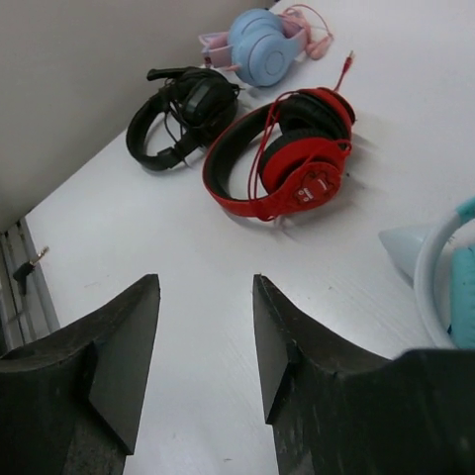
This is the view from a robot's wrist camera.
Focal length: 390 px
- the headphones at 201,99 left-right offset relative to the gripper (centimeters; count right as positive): -2.2
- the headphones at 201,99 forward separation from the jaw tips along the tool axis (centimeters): 39.8
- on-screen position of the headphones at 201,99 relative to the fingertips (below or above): above
